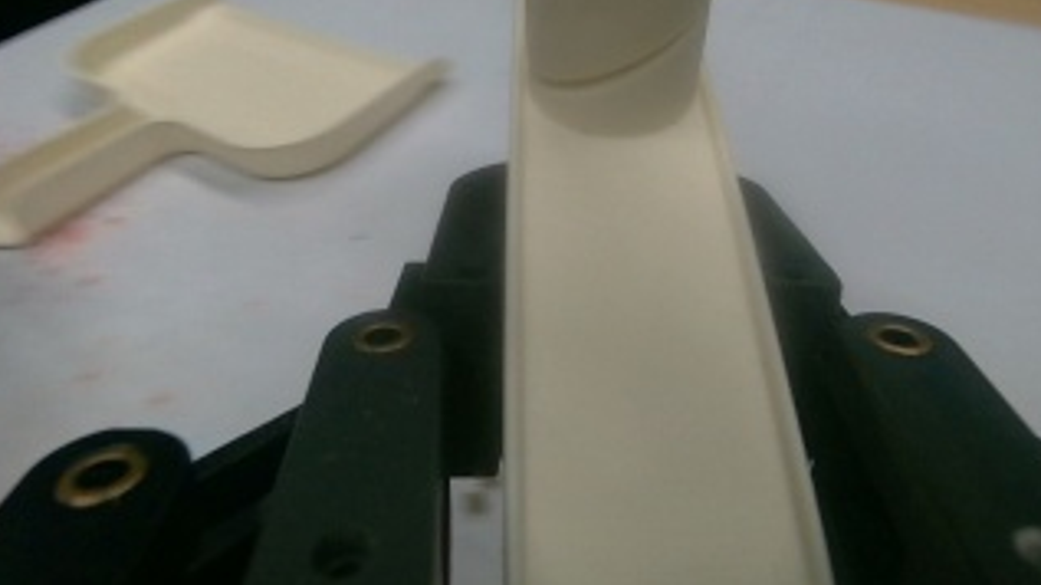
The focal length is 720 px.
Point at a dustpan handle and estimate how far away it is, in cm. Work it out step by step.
Position in the image: (21, 195)
Edge pixels: (43, 145), (77, 212)
Apparent size = √((77 - 43)² + (212 - 145)²) = 75 px
Actual size ≈ 3.0 cm
Distance = focal length · actual size / apparent size = 720 · 3.0 / 75 = 28.8 cm
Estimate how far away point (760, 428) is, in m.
0.068
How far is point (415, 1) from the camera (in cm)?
41.0
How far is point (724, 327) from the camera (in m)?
0.076
